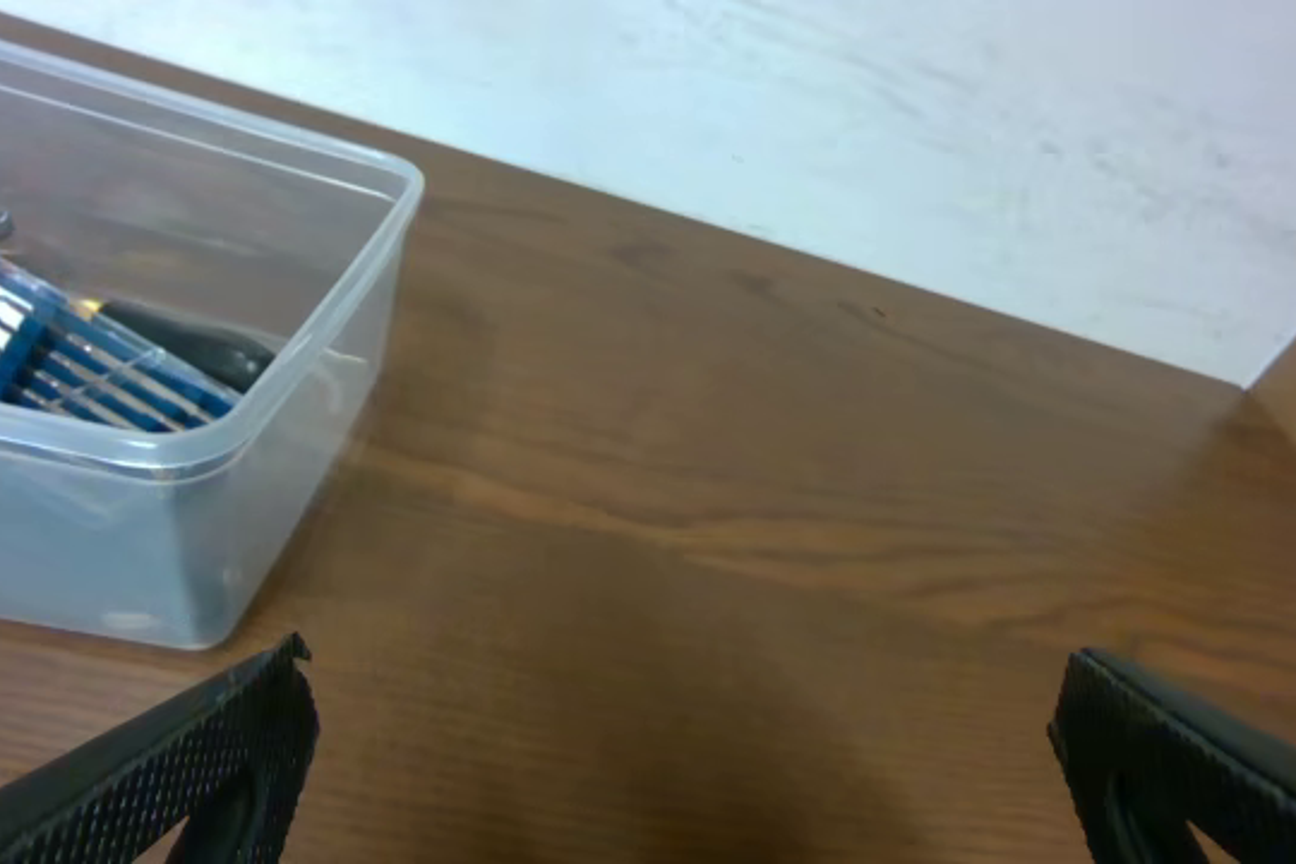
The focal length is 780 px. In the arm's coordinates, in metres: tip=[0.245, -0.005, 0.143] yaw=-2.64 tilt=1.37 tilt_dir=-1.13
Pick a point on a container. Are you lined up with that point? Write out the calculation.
Container: at (200, 212)
Going straight down, the gripper lands: below the image
Offset right in the image ≈ -0.183 m
Offset up in the image ≈ 0.253 m
Image right, in the arm's axes = (cos(yaw), sin(yaw)) = (cos(-2.64), sin(-2.64)) = (-0.877, -0.481)
Image up, in the arm's axes = (-sin(yaw), cos(yaw)) = (0.481, -0.877)
Move = offset right * image right + offset up * image up = -0.183 * (-0.877, -0.481) + 0.253 * (0.481, -0.877) = (0.282, -0.134) m
Target = tip + move = (0.245, -0.005) + (0.282, -0.134) = (0.527, -0.139) m
Length of the move = sqrt(0.282^2 + (-0.134)^2) = 0.312 m
Lined up (within 0.02 m)? 0.312 >= 0.02, so no
